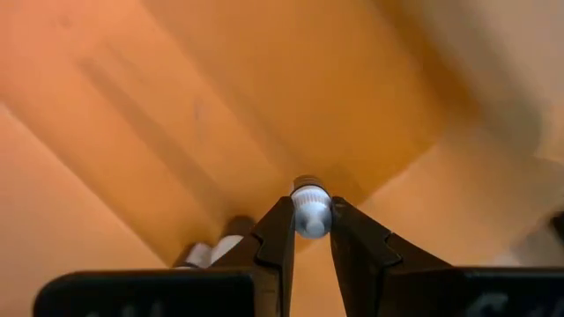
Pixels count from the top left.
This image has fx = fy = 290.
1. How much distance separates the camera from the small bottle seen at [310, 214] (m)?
0.098 m.
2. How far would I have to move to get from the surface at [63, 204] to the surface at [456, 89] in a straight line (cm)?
21.0 cm.
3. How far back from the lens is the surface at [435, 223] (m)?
0.155 m.
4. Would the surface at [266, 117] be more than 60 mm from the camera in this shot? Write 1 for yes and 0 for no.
1
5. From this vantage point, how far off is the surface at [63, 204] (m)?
0.149 m.
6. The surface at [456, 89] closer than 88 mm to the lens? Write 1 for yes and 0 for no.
0
